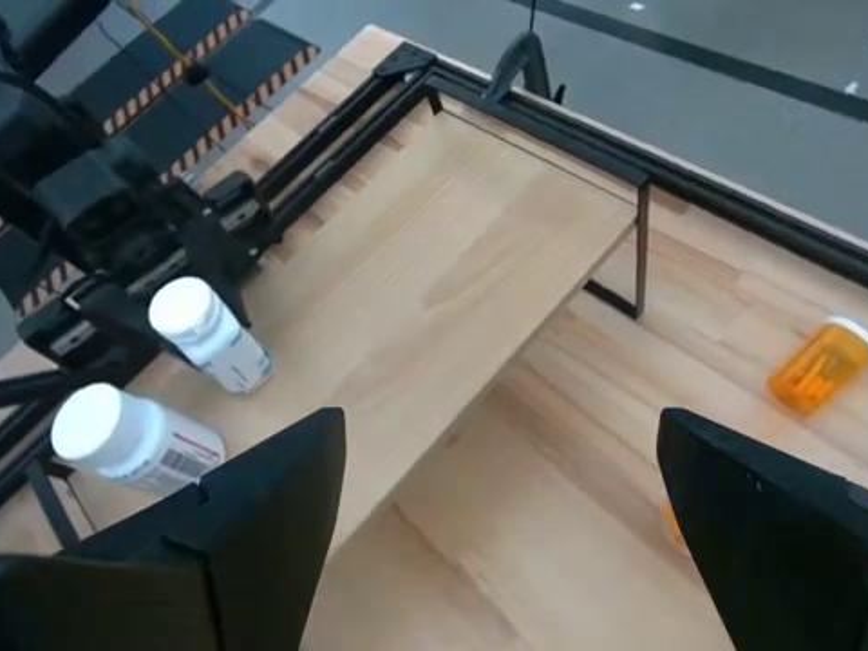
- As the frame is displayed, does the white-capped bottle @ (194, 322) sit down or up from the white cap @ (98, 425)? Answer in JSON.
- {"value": "up"}
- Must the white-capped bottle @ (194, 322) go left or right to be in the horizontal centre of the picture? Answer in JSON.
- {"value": "right"}
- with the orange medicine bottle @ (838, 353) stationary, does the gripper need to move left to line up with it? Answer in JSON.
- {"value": false}
